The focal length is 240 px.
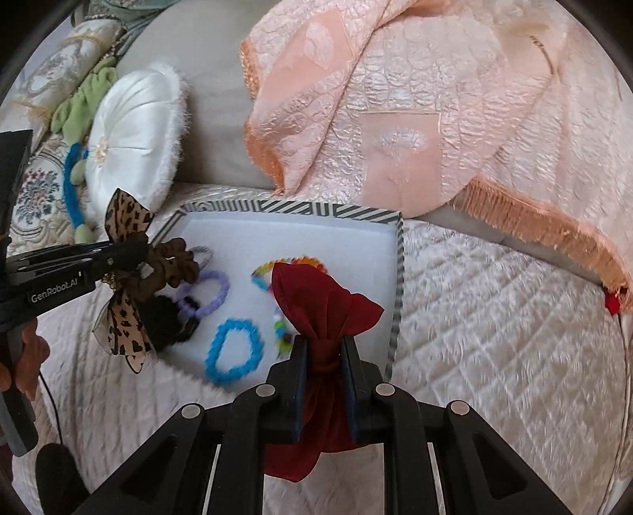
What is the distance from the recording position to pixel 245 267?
27.8 cm

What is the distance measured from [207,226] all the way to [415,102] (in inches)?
12.88

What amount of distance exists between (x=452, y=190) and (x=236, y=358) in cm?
28.6

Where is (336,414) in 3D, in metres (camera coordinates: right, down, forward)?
(0.008, 0.059, 0.097)

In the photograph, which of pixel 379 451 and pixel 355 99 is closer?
pixel 379 451

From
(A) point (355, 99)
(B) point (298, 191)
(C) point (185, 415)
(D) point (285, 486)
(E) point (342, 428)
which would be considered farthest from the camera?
(B) point (298, 191)

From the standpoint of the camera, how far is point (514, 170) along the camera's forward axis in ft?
0.585

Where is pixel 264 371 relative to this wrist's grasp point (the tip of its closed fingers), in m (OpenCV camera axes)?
(-0.049, 0.043, 0.072)

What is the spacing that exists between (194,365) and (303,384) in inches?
6.91

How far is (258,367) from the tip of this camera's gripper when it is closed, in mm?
101

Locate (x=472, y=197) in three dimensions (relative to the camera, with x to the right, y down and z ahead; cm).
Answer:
(18.0, -9.8, 23.2)

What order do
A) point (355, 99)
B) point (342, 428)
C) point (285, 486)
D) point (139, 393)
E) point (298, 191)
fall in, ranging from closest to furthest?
1. point (342, 428)
2. point (285, 486)
3. point (139, 393)
4. point (355, 99)
5. point (298, 191)

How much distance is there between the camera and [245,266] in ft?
0.915

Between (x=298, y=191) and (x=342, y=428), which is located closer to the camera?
(x=342, y=428)

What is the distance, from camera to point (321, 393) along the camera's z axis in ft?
0.340

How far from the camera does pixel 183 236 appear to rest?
33.2cm

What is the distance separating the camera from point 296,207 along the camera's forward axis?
29.4cm

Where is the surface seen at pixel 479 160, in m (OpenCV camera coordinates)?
(0.168, -0.126, 0.191)

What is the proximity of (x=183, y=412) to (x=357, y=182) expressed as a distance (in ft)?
1.002

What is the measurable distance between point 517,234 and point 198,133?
564 mm

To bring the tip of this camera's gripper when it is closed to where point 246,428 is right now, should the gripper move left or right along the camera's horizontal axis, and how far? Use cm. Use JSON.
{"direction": "left", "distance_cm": 2.1}

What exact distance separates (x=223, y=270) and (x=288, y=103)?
22.7 cm

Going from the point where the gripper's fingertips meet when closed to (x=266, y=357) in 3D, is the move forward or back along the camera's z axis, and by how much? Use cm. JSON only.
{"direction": "forward", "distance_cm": 8.0}

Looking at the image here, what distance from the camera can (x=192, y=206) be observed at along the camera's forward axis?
0.334 metres

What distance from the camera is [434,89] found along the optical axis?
0.583 ft

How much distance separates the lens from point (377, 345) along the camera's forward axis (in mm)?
206

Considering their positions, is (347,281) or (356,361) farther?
(347,281)
